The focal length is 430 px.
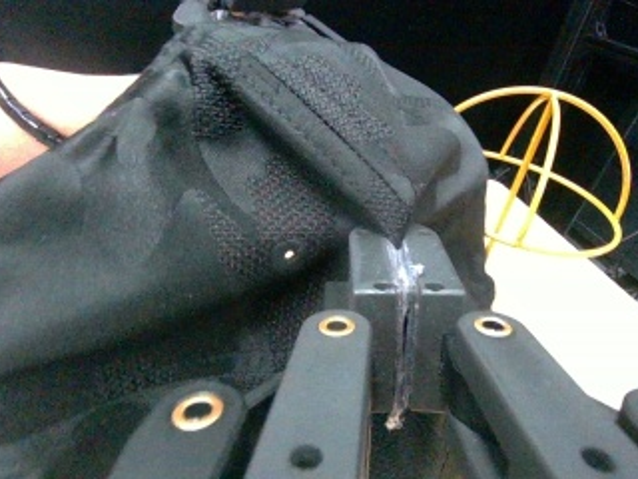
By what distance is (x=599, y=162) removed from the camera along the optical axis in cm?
145.4

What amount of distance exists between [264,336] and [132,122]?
0.234ft

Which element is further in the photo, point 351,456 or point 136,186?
point 136,186

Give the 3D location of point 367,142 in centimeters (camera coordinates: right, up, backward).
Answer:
(1.4, 2.8, -12.3)

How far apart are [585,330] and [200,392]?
530 millimetres

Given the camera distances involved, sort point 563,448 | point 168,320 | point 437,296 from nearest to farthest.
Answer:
1. point 563,448
2. point 437,296
3. point 168,320

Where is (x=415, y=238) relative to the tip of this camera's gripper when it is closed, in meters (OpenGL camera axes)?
(0.010, 0.009, -0.005)

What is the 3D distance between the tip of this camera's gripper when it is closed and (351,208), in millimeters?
19

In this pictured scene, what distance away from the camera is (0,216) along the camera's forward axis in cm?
11.9

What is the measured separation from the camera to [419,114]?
15.3 centimetres

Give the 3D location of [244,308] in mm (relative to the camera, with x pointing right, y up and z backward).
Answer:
(-20, -19, -121)

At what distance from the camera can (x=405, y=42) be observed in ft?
4.072

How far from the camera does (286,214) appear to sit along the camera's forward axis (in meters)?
0.116

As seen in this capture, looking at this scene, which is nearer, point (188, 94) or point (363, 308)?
point (363, 308)

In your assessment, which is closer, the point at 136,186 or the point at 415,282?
the point at 415,282

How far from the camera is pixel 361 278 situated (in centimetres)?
8.9

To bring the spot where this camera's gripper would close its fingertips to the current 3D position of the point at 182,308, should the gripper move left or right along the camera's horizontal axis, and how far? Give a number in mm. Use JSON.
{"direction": "left", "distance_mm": 50}

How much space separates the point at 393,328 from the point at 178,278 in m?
0.054

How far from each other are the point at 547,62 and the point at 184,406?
1726 millimetres

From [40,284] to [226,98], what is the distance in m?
0.066

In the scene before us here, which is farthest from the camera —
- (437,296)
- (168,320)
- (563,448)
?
(168,320)

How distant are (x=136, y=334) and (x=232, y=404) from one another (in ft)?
0.192

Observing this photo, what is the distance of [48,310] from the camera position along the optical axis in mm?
103

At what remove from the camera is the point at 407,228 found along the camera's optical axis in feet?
0.404

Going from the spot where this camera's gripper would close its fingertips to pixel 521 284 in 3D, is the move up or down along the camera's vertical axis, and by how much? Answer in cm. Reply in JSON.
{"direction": "down", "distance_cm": 4.8}

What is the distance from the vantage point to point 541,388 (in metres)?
0.058

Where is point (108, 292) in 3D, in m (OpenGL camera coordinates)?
(-0.049, -0.012, -0.104)
